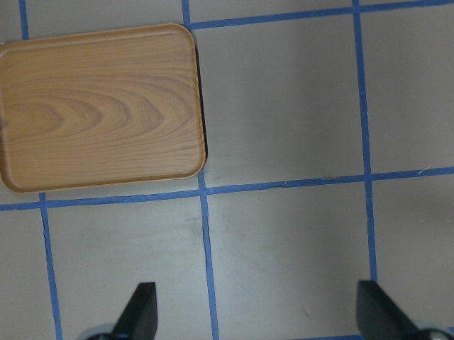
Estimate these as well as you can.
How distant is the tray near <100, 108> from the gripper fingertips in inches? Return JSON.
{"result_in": 16.2}
